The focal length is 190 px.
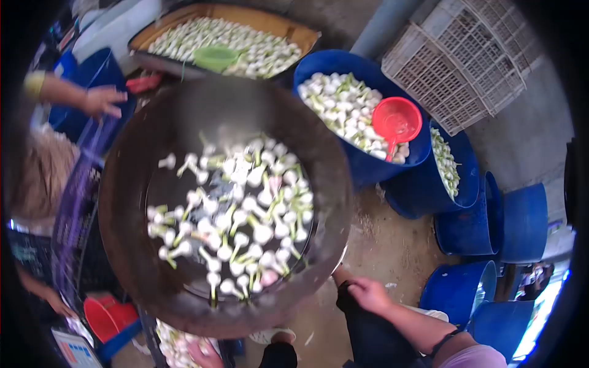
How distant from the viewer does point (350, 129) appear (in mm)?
736

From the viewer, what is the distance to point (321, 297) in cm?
84.8

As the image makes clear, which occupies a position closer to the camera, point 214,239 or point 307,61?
point 214,239

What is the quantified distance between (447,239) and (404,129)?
0.94m

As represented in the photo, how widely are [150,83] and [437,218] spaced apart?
221.8 cm

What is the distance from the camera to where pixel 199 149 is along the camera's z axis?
561 millimetres

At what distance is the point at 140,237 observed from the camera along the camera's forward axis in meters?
0.43

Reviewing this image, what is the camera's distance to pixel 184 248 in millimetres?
481

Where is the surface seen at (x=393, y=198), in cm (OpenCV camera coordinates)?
(66.8, 8.3, 110.8)

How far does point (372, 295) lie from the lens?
34.5cm

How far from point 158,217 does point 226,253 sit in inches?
9.79

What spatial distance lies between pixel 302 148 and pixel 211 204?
1.094 feet

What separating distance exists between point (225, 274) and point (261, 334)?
1.571ft

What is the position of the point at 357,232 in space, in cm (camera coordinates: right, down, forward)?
(36.4, 25.3, 97.5)

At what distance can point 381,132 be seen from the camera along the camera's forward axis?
747mm

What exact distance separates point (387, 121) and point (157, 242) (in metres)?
1.05

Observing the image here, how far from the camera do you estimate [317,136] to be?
467 mm

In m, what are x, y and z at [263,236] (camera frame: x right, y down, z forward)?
(-0.085, 0.149, 0.548)

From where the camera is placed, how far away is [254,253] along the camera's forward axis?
0.53 meters
